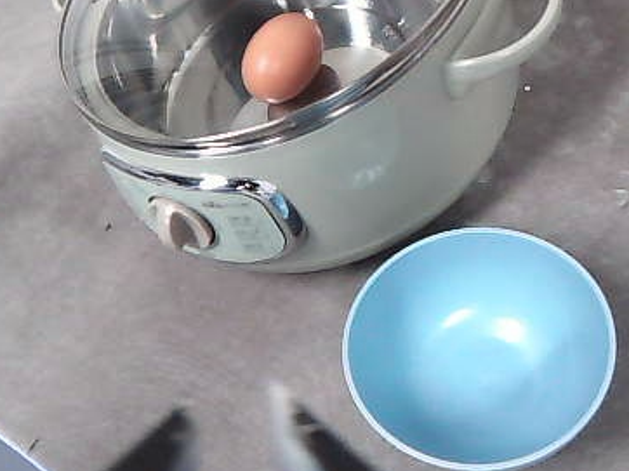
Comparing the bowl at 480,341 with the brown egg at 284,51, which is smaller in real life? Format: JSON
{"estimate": "brown egg"}
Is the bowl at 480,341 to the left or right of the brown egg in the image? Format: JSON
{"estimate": "right"}
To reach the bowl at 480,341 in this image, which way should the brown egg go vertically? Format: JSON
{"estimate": "down"}
